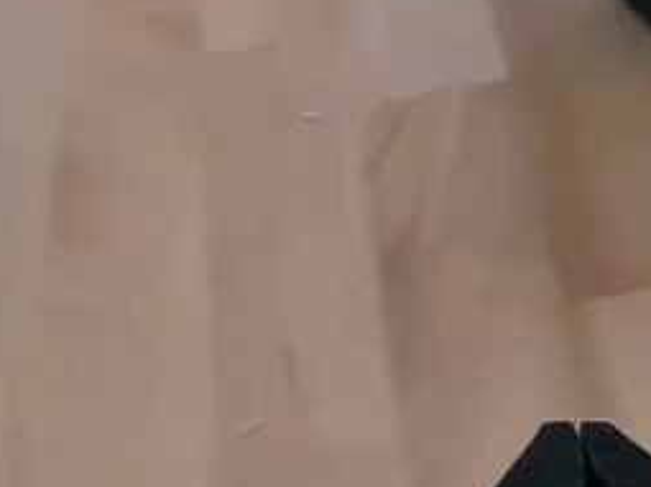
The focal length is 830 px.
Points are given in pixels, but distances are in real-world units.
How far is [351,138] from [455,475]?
0.106m

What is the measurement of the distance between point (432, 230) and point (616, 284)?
52mm

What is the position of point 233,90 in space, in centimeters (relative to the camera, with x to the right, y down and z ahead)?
(-2.6, -4.6, 27.0)

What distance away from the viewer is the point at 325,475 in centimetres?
19.5

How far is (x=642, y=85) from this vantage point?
0.764ft

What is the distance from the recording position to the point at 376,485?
191 millimetres

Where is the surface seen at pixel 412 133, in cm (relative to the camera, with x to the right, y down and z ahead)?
(2.6, -3.2, 24.4)

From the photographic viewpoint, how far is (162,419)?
0.215 meters

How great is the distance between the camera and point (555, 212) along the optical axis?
0.217 m

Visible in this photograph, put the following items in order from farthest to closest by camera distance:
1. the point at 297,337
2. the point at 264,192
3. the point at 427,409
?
the point at 264,192 → the point at 297,337 → the point at 427,409

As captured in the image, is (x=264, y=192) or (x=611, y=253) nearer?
(x=611, y=253)

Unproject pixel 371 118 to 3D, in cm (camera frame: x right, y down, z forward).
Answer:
(1.5, -3.6, 25.1)

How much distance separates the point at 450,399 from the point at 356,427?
24mm

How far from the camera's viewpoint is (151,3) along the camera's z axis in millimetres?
301

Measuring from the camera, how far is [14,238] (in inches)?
10.22

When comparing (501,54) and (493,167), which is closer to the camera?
(493,167)

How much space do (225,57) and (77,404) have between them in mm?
118

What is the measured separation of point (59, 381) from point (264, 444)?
0.194ft

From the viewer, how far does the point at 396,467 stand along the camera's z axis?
0.192m

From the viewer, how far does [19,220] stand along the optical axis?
0.263m

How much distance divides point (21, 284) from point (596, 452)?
0.643 ft

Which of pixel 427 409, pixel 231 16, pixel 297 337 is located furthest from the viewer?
pixel 231 16
